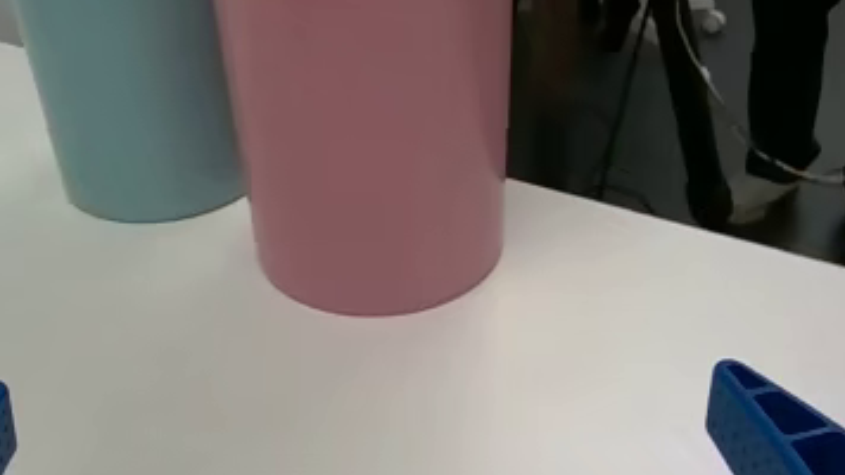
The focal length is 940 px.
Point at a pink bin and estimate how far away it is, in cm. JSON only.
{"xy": [366, 29], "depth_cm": 42.0}
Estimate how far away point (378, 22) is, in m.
0.418
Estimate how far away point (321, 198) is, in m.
0.473
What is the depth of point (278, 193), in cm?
48.7
